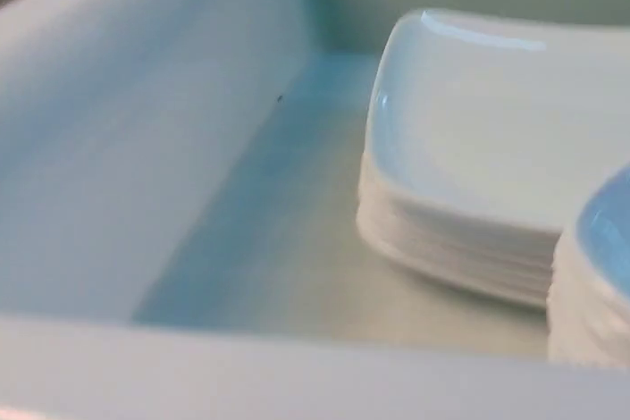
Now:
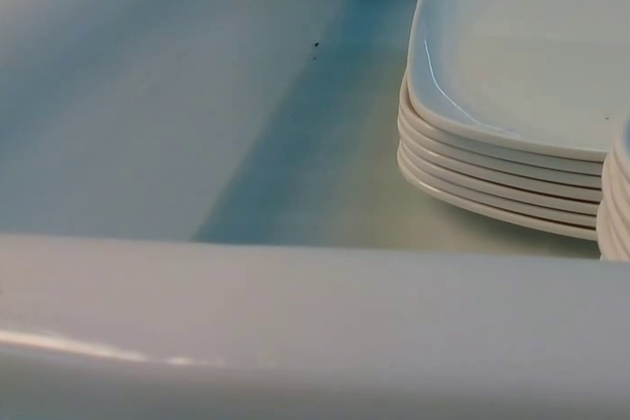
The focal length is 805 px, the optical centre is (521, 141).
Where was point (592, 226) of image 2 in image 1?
[543, 298]
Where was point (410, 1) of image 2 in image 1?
[374, 63]
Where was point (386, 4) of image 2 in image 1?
[352, 60]
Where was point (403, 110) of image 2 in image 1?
[365, 172]
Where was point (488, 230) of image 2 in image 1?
[440, 295]
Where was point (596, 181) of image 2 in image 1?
[549, 259]
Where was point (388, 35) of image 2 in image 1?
[351, 92]
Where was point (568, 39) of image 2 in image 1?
[527, 114]
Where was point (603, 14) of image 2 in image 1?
[561, 91]
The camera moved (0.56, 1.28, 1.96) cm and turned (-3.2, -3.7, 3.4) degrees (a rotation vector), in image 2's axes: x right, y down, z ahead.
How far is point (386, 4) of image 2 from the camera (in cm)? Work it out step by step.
Same point in image 1: (352, 60)
Lens distortion: small
Without the rotation = (352, 60) rotated by (3.2, 3.7, -3.4) degrees = (399, 24)
Parallax in y = 24 - 4 = 20 px
Pixels from centre = 24 - 141 = -117 px
Depth = (focal length × move down - pixels from centre × move ahead) / parallax = (805 × 1.28 - (-117) × 1.96) / 20 = (1030.4 - (-229.32)) / 20 = 1259.72 / 20 = 63.0 cm
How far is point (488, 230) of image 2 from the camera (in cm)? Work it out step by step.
Same point in image 1: (440, 295)
Lens distortion: small
Without the rotation = (440, 295) rotated by (3.2, 3.7, -3.4) degrees = (501, 251)
Parallax in y = 251 - 230 = 21 px
Pixels from centre = 251 - 141 = 110 px
Depth = (focal length × move down - pixels from centre × move ahead) / parallax = (805 × 1.28 - 110 × 1.96) / 21 = (1030.4 - 215.6) / 21 = 814.8 / 21 = 38.8 cm
